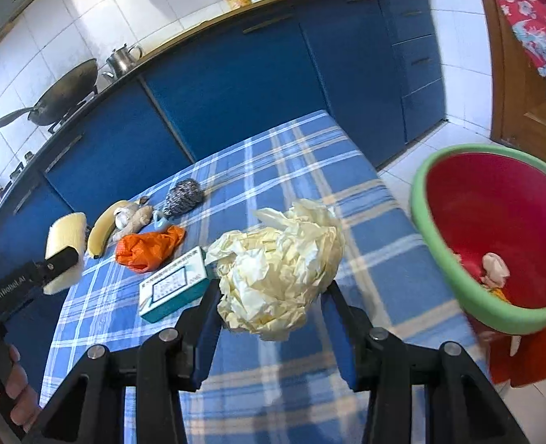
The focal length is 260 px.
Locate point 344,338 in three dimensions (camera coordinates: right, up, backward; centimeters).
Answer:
(2.4, -3.9, -7.7)

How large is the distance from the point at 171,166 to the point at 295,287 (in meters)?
0.659

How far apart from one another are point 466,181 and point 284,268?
0.332 meters

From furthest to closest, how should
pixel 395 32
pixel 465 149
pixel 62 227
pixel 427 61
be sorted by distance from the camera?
1. pixel 427 61
2. pixel 395 32
3. pixel 465 149
4. pixel 62 227

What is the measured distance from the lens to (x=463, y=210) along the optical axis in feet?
1.023

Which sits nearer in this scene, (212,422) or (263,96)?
(212,422)

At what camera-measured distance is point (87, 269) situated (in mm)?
385

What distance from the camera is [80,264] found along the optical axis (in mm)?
187

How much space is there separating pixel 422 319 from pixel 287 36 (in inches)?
29.48

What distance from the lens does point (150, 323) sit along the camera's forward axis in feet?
0.778

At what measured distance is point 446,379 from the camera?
51 mm

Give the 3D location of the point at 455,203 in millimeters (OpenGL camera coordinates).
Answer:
(268, 27, -303)

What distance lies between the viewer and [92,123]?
495 millimetres

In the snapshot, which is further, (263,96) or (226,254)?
(263,96)

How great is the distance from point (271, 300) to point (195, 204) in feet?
0.956

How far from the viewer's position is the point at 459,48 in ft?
2.391

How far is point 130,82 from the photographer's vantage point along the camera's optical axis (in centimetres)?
49.1

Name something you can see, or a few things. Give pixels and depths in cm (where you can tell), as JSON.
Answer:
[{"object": "box", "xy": [175, 289], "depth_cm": 23.1}, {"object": "banana", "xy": [104, 229], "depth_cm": 41.9}, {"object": "paper wad", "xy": [276, 265], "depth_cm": 9.6}, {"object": "counter", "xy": [317, 160], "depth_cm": 31.6}, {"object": "bin", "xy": [500, 236]}, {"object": "scourer", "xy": [183, 196], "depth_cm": 33.5}]
